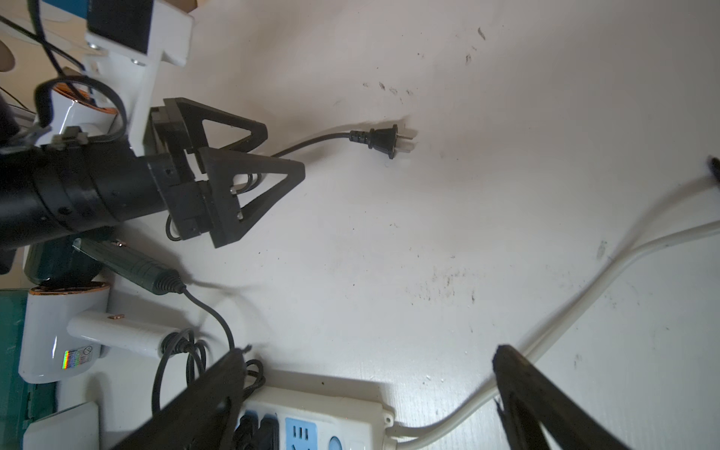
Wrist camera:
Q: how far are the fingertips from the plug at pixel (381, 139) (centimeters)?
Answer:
roughly 19.0 cm
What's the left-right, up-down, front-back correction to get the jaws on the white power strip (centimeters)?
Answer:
left 3.8 cm, down 15.2 cm and forward 5.8 cm
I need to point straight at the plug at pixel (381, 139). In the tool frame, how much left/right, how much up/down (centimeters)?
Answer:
right 1.4 cm and up 4.6 cm
